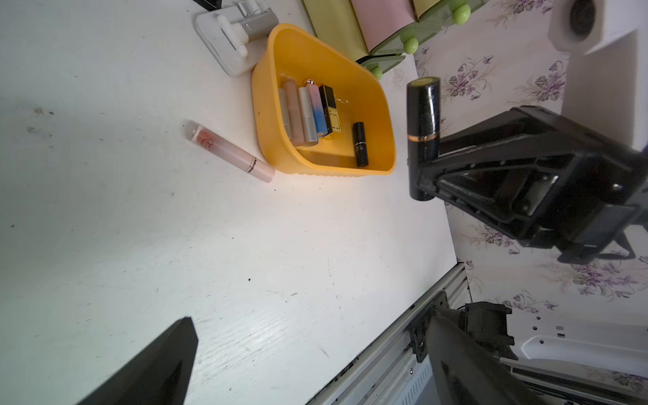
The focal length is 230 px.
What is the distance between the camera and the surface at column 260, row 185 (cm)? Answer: 27.6 cm
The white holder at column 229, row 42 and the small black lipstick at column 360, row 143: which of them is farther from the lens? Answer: the small black lipstick
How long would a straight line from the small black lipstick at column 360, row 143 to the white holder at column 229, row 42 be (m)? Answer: 0.238 m
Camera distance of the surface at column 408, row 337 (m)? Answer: 0.454 m
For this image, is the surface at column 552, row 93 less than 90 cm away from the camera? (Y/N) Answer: Y
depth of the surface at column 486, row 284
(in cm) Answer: 73.1 cm
